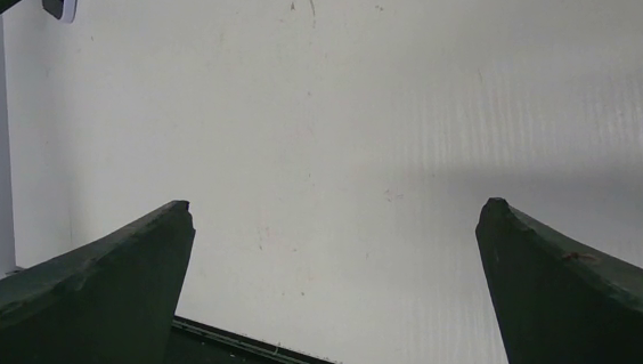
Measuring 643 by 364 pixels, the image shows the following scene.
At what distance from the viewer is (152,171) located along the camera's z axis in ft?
1.51

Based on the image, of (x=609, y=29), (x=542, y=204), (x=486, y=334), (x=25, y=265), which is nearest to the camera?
(x=609, y=29)

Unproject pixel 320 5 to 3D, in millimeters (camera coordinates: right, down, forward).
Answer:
(0, -113, 307)

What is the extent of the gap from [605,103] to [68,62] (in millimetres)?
564

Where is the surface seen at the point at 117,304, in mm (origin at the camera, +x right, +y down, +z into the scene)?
(-41, 24, 102)

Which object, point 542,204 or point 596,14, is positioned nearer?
point 596,14

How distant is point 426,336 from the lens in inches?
10.74

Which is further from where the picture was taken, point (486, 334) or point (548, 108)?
point (486, 334)

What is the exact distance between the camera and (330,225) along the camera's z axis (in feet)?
1.03

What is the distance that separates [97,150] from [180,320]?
8.48 inches

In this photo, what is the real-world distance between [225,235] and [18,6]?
53.3cm

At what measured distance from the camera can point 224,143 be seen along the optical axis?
0.38 metres

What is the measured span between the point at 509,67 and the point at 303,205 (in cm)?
15.9

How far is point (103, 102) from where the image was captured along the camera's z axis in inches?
20.39

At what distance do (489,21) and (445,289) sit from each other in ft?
0.46

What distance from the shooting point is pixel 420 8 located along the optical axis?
0.26 metres

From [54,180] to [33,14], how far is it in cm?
22.2

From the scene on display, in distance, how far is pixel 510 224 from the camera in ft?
0.40

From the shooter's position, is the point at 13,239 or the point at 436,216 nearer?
the point at 436,216

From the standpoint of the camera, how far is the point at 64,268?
0.10 meters

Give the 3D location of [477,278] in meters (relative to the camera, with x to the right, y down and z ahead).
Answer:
(0.079, 0.049, 0.251)

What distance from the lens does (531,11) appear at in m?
0.22

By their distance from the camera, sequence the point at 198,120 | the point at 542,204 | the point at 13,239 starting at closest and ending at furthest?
the point at 542,204
the point at 198,120
the point at 13,239
